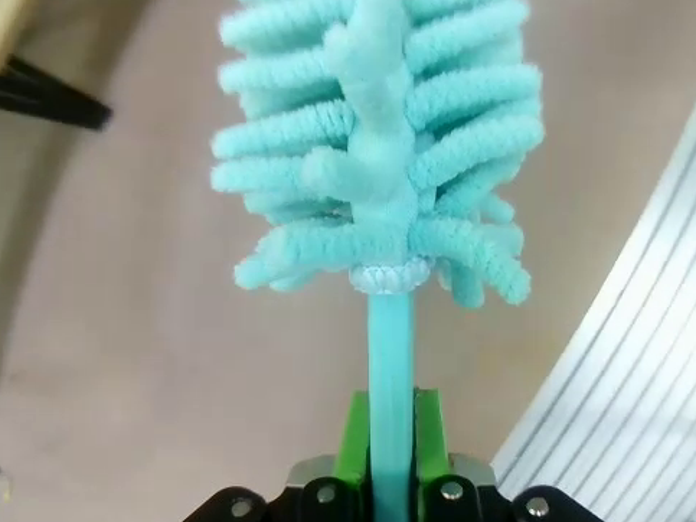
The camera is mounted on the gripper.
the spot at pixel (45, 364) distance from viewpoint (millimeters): 442
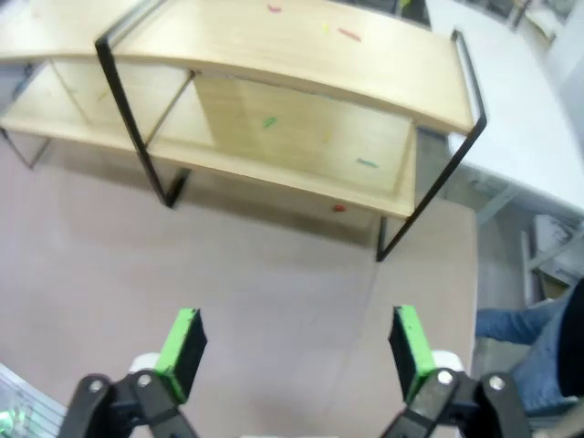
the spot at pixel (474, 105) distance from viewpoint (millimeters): 292
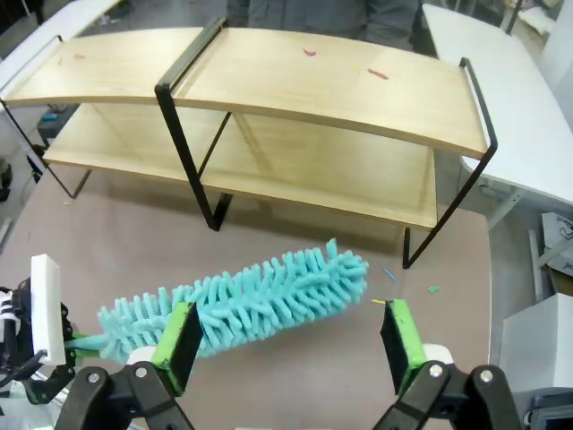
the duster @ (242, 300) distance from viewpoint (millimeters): 306
